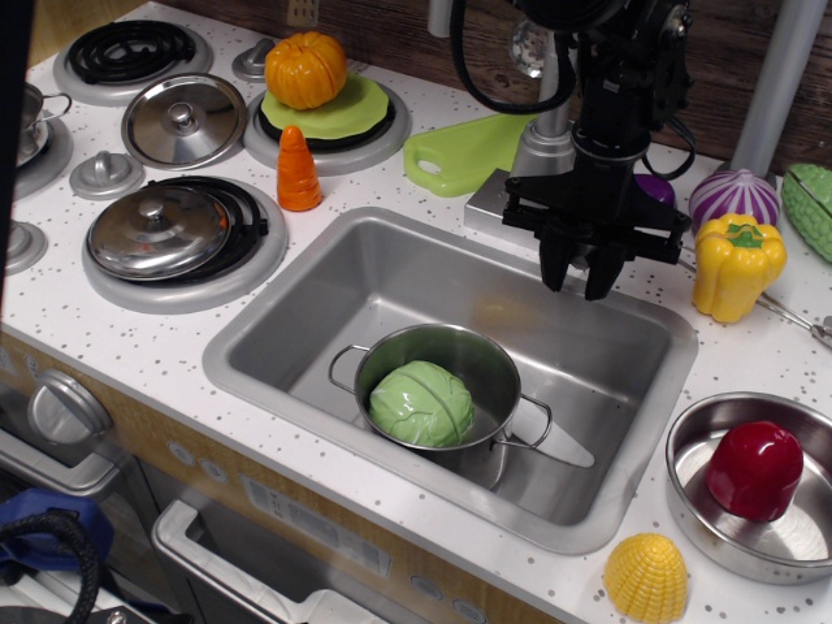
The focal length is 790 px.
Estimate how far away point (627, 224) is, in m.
0.428
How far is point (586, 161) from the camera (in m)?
0.407
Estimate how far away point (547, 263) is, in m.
0.465
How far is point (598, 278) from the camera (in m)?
0.459
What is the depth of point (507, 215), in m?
0.461
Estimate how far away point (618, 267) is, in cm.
44.7
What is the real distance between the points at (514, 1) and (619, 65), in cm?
9.1
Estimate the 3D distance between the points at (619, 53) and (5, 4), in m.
0.277
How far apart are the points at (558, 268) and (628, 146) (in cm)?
9.6
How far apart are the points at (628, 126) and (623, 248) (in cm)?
7.9
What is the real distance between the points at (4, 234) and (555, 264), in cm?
35.5
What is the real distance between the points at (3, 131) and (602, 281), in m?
0.371
